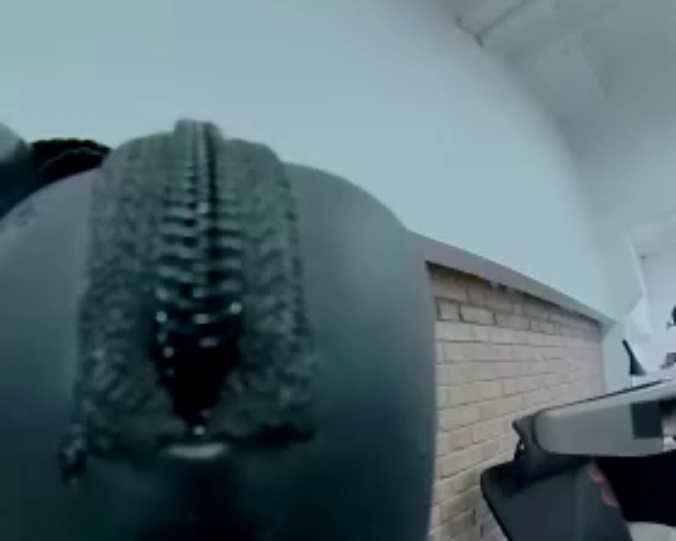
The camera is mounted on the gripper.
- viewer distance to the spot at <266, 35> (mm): 684
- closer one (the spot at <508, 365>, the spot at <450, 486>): spot at <450, 486>
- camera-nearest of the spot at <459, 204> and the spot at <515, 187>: spot at <459, 204>
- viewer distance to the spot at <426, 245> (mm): 866
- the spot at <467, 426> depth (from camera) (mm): 1004
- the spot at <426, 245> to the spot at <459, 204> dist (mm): 192
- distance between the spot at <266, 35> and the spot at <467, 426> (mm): 1060
